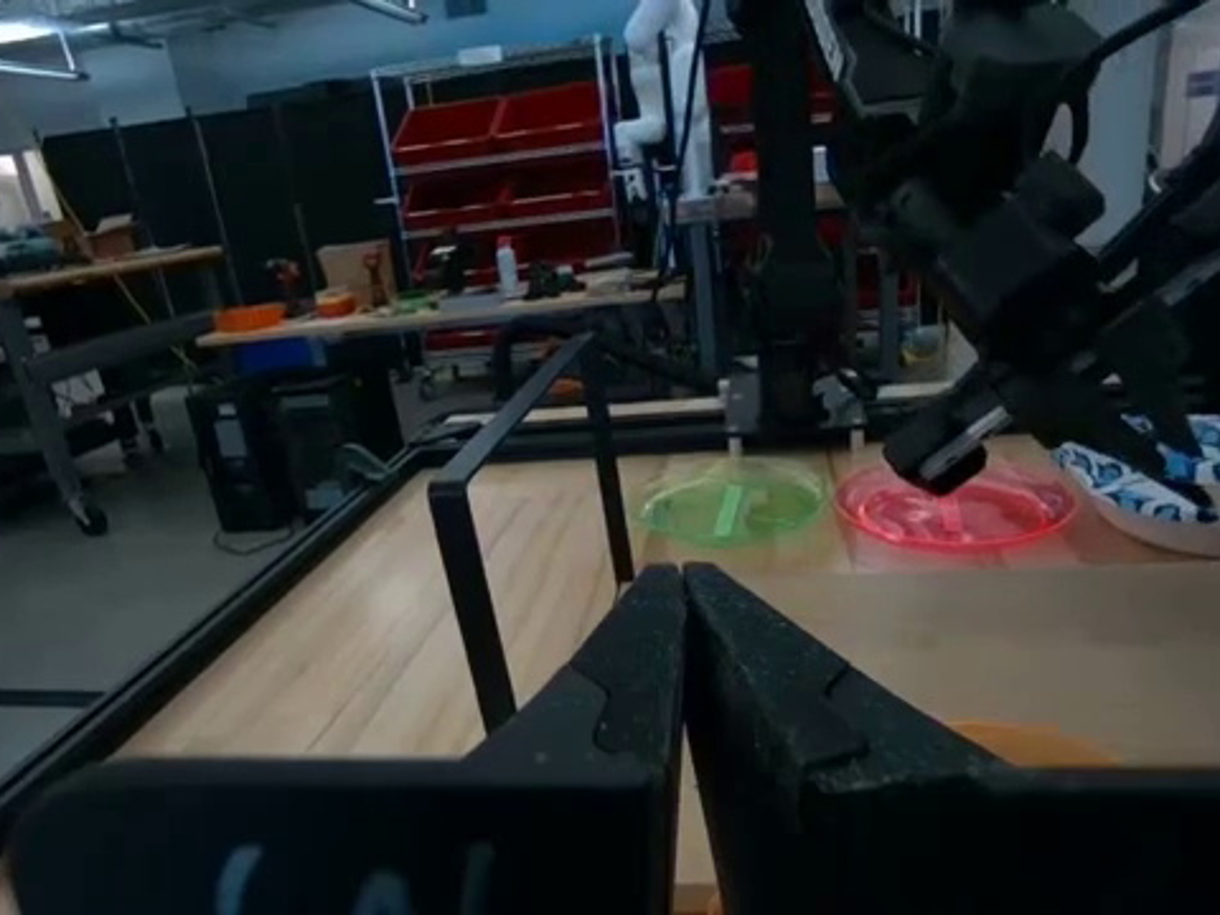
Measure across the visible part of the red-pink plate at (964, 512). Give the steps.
Physical size ≈ 15.7 cm
Edges: (837, 510), (1076, 505)
Apparent size = √((1076 - 837)² + (510 - 505)²) = 239 px
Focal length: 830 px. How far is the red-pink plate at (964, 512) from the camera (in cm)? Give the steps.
Distance from the camera = focal length · physical size / apparent size = 830 · 15.7 / 239 = 54.5 cm
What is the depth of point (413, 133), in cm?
382.8
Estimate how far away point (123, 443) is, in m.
4.13
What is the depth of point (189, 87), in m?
4.48
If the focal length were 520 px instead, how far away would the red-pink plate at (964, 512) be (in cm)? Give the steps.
Distance from the camera = focal length · physical size / apparent size = 520 · 15.7 / 239 = 34.2 cm
